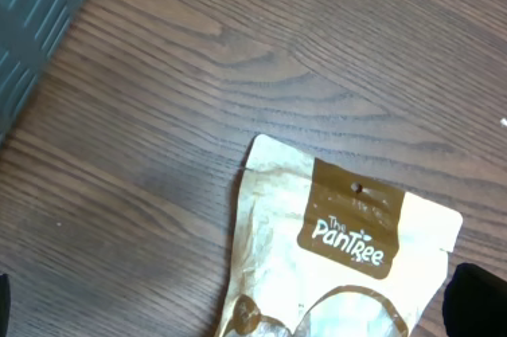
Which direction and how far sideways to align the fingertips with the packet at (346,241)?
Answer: I'd say 8.6 centimetres right.
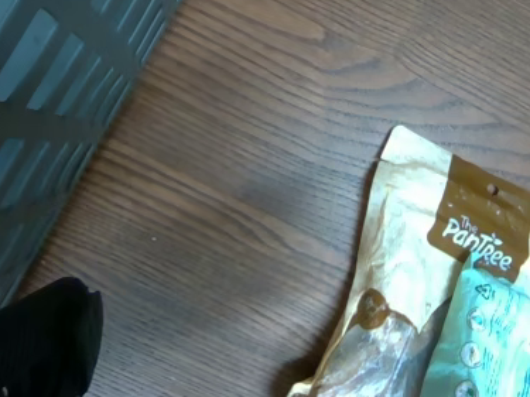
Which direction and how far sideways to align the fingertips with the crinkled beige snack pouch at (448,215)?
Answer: I'd say 8.2 centimetres right.
